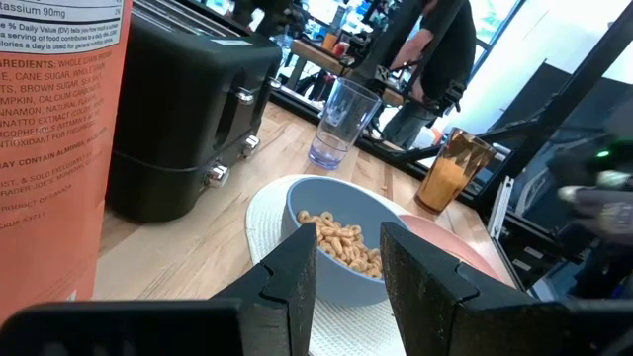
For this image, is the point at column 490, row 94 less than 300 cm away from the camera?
No

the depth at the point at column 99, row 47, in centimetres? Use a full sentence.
From where the picture was taken, the point at column 99, row 47 is about 11.7 cm away.

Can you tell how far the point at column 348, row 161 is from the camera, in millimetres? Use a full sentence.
The point at column 348, row 161 lies at roughly 669 mm from the camera.

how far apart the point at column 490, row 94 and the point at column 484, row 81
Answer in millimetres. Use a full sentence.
The vector from the point at column 490, row 94 to the point at column 484, row 81 has a length of 212 mm.

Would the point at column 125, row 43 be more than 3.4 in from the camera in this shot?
Yes

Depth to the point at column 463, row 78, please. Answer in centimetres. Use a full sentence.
The range from the camera to the point at column 463, row 78 is 210.3 cm.

